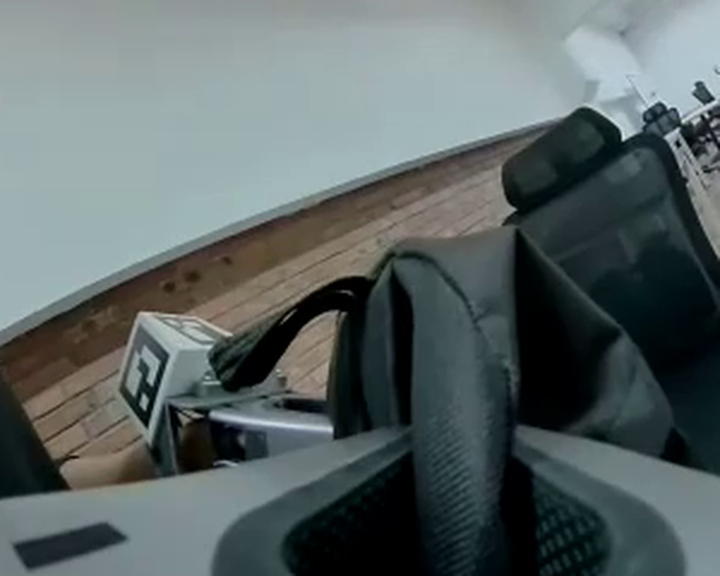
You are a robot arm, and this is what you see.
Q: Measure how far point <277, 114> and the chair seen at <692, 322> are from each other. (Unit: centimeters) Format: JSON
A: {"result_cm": 144.6}
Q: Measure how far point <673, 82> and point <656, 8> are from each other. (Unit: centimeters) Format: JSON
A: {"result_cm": 107.8}
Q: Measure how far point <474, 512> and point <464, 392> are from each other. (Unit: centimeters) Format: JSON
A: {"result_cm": 3.2}
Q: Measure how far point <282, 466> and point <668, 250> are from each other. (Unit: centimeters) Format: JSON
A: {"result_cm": 96.0}
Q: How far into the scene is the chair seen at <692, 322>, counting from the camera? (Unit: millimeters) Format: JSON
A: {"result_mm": 650}
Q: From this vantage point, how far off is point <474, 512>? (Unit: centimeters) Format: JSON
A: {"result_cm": 8.6}
